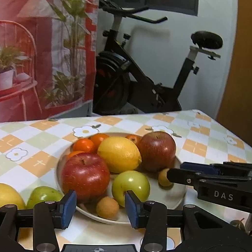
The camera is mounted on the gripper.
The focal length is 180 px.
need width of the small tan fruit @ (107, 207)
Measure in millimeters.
It measures about 28 millimetres.
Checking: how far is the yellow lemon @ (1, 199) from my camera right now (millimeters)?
Roughly 173 millimetres from the viewpoint.
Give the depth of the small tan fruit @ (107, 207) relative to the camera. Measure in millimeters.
It's 200 millimetres away.
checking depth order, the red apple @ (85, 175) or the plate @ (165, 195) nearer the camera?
The red apple, by the look of it.
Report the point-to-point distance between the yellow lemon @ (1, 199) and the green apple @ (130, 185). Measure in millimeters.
~148 millimetres
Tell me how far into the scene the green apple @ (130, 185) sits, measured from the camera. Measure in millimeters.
Roughly 208 millimetres.
